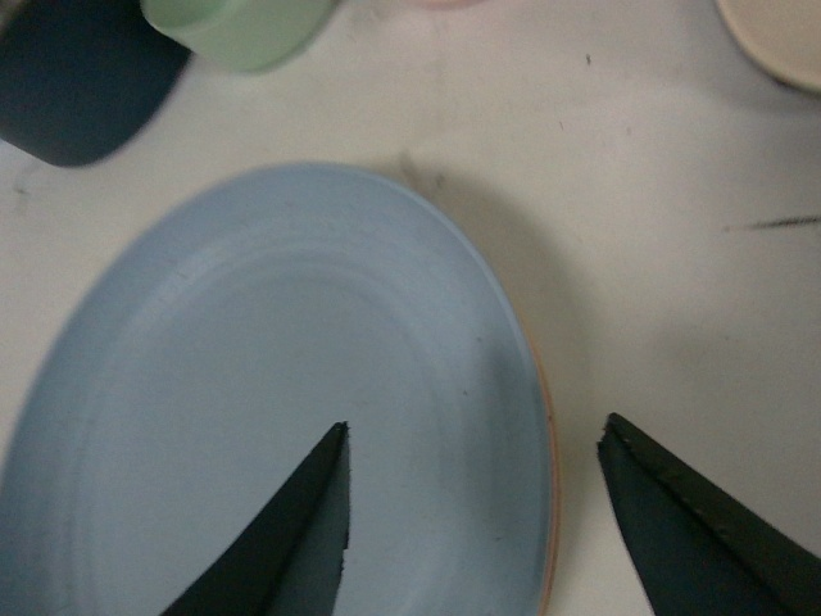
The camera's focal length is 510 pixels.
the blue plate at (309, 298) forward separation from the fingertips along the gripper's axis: 11.3 cm
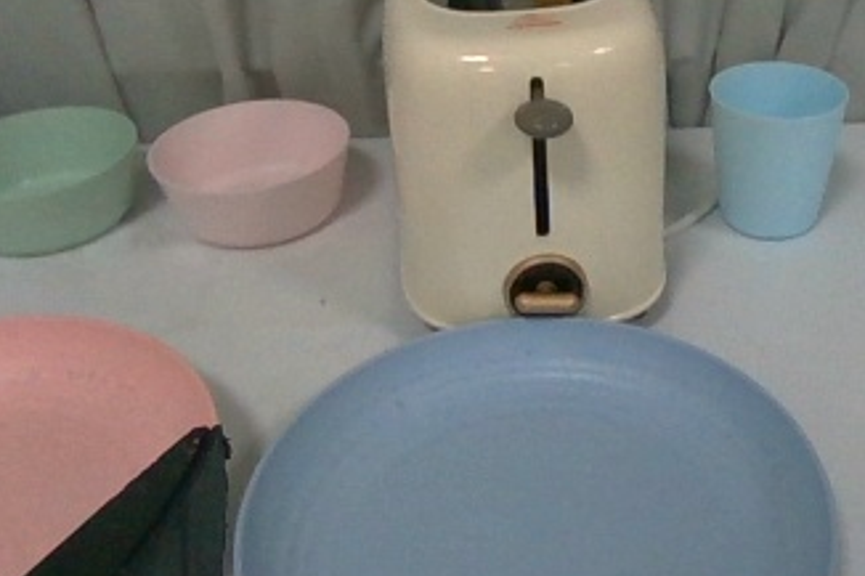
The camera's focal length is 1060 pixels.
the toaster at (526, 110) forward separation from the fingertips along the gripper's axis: 32.5 cm
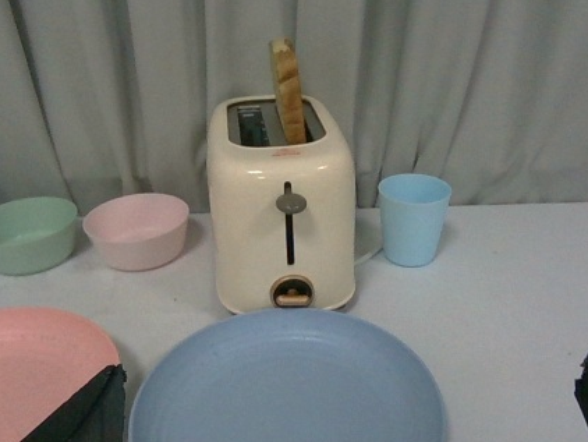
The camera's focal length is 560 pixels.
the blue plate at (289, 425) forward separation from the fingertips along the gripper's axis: 21.5 cm
